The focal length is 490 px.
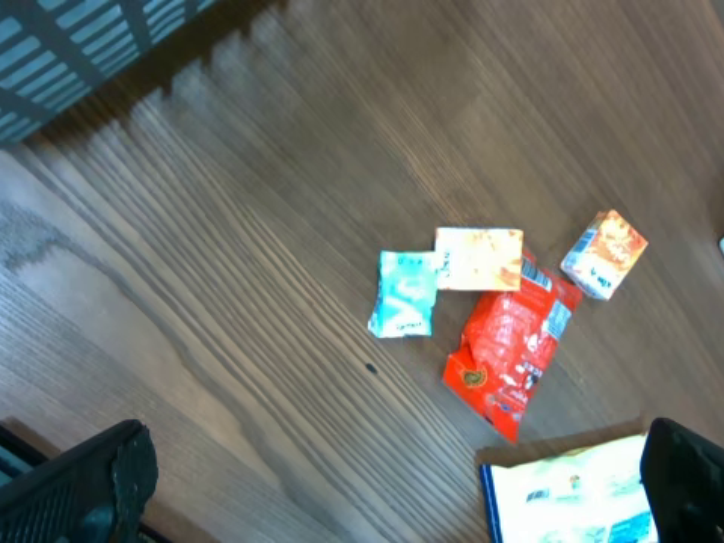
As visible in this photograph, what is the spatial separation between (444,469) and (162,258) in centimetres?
31.6

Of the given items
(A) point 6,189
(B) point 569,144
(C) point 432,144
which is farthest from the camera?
(B) point 569,144

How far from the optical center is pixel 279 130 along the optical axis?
390mm

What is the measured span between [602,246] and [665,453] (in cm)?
41.1

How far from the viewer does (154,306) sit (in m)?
0.38

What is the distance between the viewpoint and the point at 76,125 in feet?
1.17

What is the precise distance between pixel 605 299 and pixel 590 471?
18.3 cm

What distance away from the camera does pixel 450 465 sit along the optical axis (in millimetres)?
466

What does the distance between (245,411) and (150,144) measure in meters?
0.22

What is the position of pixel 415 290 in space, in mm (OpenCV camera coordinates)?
(44, 15, 394)

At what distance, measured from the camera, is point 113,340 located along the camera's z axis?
0.38 m

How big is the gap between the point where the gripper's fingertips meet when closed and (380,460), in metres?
0.38

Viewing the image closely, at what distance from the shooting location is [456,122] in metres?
0.43

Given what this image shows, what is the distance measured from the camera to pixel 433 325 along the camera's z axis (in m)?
0.44

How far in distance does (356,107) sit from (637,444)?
459 mm

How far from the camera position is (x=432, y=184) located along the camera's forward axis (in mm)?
428

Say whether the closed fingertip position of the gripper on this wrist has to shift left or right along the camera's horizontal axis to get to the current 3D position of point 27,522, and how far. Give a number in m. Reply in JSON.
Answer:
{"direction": "left", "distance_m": 0.051}

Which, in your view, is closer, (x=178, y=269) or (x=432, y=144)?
(x=178, y=269)

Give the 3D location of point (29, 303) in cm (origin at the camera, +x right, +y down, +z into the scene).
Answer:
(-23.4, 2.3, 36.2)

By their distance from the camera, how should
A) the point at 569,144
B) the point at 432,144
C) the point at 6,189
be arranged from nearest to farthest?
the point at 6,189
the point at 432,144
the point at 569,144

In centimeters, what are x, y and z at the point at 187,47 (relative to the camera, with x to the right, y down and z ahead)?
(-12.7, -16.4, 36.7)

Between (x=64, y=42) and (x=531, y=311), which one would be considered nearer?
(x=64, y=42)

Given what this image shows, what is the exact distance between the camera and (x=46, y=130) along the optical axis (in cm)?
35.1

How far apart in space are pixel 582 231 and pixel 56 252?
453 mm

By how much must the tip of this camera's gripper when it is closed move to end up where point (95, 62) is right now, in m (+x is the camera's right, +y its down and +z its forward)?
(-0.156, -0.152, 0.192)

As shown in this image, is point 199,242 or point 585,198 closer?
point 199,242

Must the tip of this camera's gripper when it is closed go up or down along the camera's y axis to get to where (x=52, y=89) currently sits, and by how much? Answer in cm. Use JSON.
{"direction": "up", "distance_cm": 13.5}
